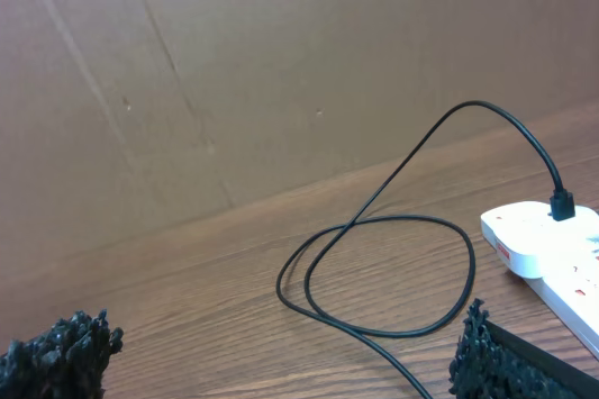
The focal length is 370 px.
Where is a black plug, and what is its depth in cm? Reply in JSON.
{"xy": [562, 200], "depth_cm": 26.8}
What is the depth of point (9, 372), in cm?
6.2
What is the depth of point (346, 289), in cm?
37.2
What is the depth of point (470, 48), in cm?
53.3
